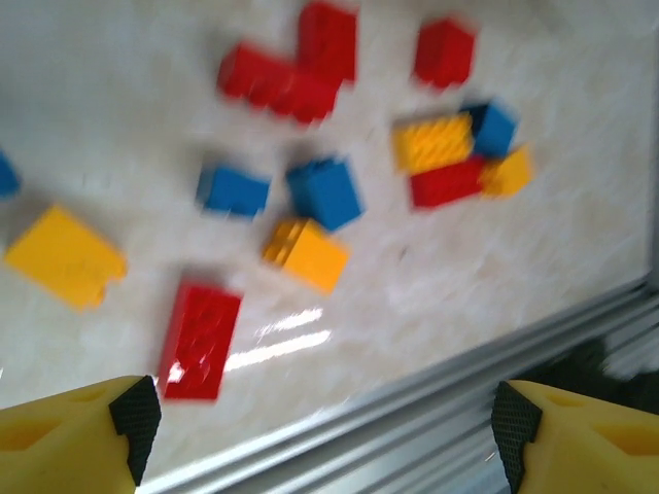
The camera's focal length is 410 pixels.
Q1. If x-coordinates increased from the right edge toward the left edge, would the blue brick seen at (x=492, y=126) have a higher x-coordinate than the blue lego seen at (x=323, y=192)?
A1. No.

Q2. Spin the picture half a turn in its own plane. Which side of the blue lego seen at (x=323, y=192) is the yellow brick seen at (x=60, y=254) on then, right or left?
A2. Right.

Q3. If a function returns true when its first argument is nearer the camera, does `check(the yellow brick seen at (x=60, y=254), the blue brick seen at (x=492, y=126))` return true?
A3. Yes.

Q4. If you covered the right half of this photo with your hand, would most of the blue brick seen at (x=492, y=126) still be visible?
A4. No.

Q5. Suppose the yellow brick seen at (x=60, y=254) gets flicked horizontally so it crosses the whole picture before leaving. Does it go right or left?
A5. Right.

